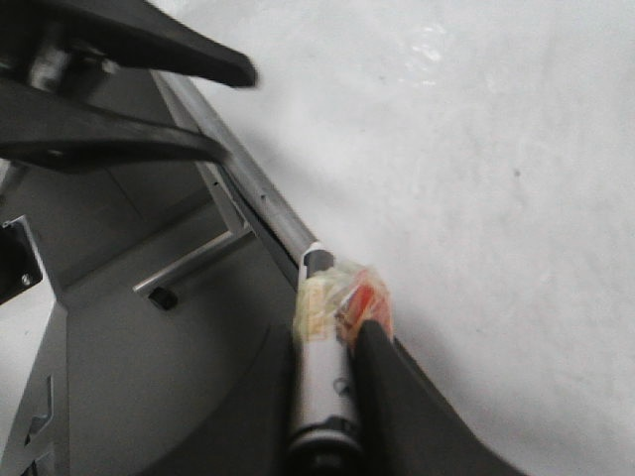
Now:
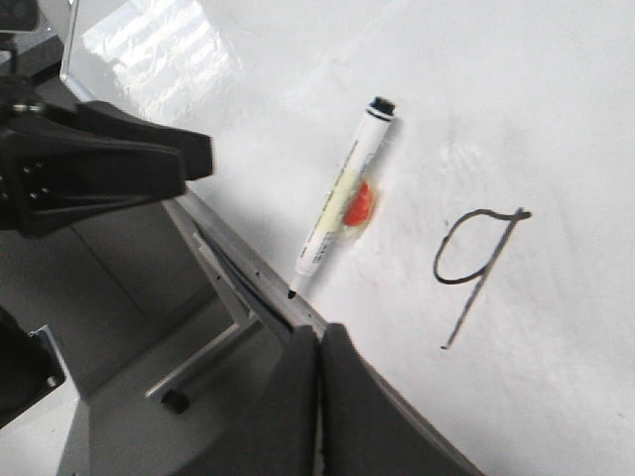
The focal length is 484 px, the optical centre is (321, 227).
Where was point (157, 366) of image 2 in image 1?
[147, 262]
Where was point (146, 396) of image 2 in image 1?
[134, 290]
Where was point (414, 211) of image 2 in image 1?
[474, 153]
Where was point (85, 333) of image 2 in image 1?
[76, 221]
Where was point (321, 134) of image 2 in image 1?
[365, 35]
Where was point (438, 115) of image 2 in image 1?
[533, 27]
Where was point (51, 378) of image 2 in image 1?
[25, 276]
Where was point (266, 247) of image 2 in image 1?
[277, 168]
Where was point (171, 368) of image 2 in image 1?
[161, 265]
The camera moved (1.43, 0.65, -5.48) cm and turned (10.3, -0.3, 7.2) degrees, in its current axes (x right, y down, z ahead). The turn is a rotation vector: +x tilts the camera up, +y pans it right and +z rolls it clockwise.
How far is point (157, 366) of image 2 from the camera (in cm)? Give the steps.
Same point in image 1: (147, 262)
Lens distortion: small
With the camera's turn undone = (147, 262) rotated by (-10.3, 0.3, -7.2) degrees = (156, 374)
Shift in y = 374 - 366 = 8 px, too small to triangulate
Depth ~ 139.2 cm
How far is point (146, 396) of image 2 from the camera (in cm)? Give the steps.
Same point in image 1: (134, 290)
Lens distortion: small
With the camera's turn undone = (134, 290) rotated by (-10.3, 0.3, -7.2) degrees = (144, 405)
Shift in y = 405 - 396 = 9 px, too small to triangulate
Depth ~ 133.4 cm
